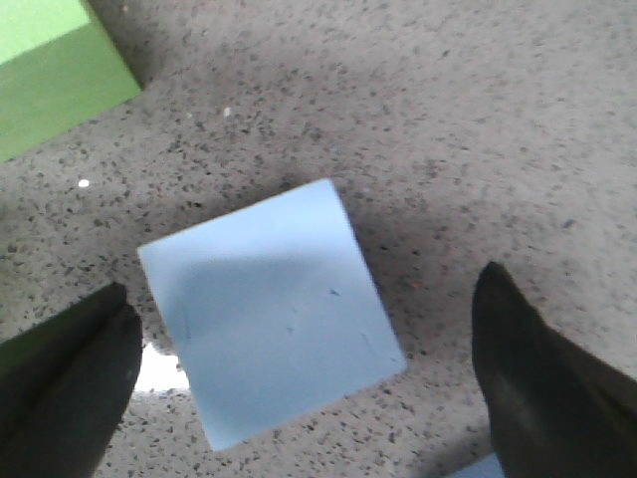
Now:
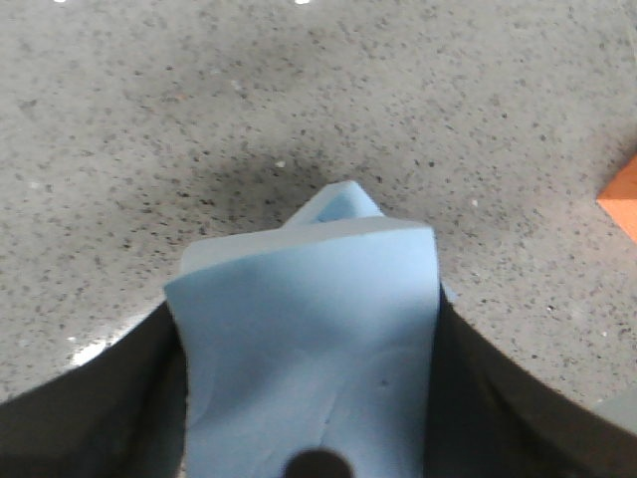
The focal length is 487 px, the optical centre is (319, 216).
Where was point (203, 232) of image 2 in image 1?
[390, 438]
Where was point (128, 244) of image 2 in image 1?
[311, 425]
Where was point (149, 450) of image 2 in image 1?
on the gripper
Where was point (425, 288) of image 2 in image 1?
moved
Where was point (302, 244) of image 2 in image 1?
moved
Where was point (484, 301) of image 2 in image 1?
out of view
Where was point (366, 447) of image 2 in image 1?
out of view
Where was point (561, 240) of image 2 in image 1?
out of view
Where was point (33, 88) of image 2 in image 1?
hidden
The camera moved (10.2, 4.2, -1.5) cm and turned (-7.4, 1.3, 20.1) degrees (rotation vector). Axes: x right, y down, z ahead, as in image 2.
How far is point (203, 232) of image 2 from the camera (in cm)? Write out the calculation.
In image 1: (390, 438)
Lens distortion: small
Corrected for the turn = (390, 438) rotated by (7.4, -1.3, -20.1) degrees = (434, 333)
Shift in x = 434 - 203 = 231 px
Pixels from centre = 434 - 319 = 115 px
Depth = (focal length * move right - pixels from centre * move ahead) / shift = (487 * 10.2 - 115 * (-1.5)) / 231 = (4967.4 - (-172.5)) / 231 = 5139.9 / 231 = 22.3 cm
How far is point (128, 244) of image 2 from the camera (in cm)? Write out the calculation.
In image 1: (311, 425)
Lens distortion: small
Corrected for the turn = (311, 425) rotated by (7.4, -1.3, -20.1) degrees = (359, 348)
Shift in x = 359 - 128 = 231 px
Pixels from centre = 359 - 319 = 40 px
Depth = (focal length * move right - pixels from centre * move ahead) / shift = (487 * 10.2 - 40 * (-1.5)) / 231 = (4967.4 - (-60)) / 231 = 5027.4 / 231 = 21.8 cm
